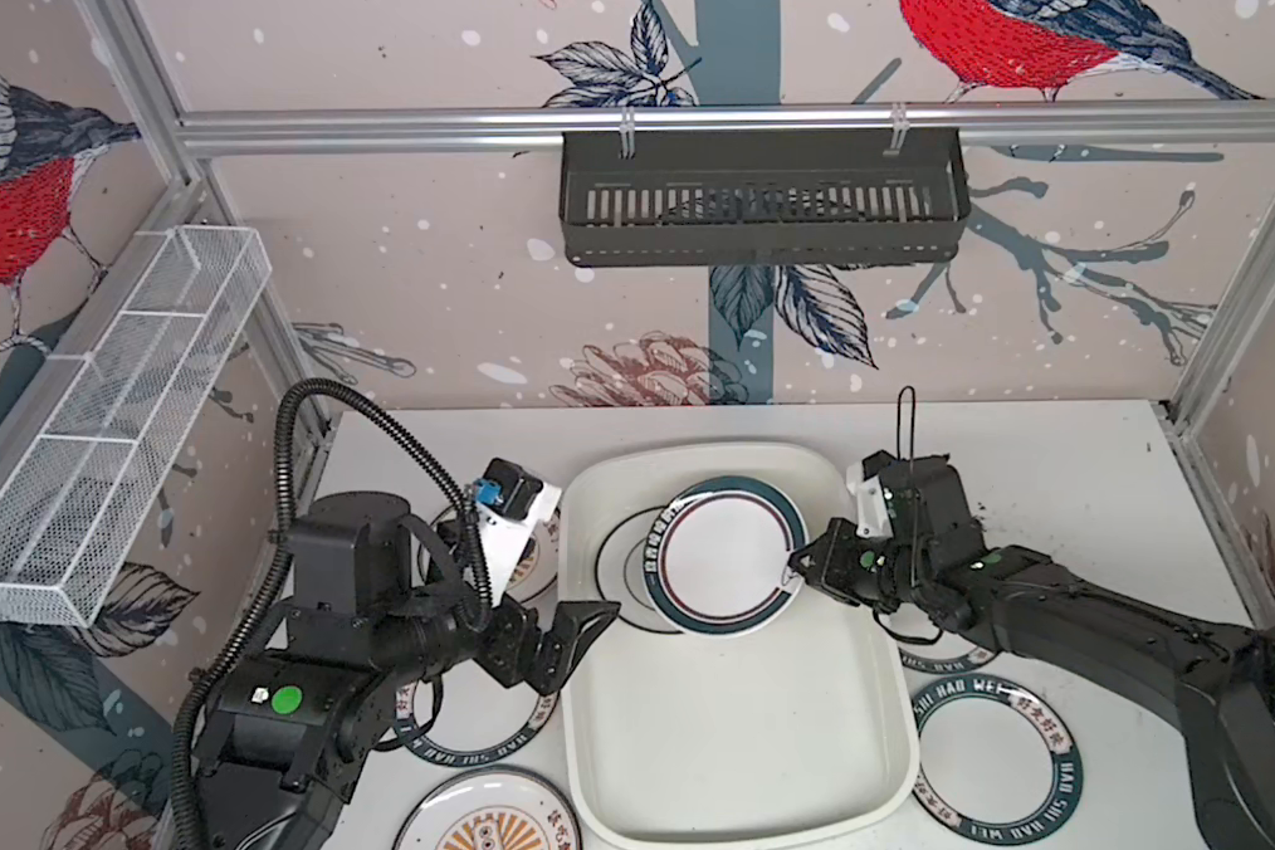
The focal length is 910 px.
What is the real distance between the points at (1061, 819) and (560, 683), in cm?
52.9
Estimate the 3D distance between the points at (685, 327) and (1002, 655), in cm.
65.2
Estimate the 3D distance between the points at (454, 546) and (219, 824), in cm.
24.1
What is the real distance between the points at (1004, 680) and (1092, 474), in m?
0.353
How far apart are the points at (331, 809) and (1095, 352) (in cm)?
107.7
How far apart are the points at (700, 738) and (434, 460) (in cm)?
46.1
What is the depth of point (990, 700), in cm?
96.4
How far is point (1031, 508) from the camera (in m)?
1.131
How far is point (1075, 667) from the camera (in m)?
0.618
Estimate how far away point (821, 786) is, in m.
0.894
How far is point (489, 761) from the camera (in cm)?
90.8
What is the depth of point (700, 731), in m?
0.929
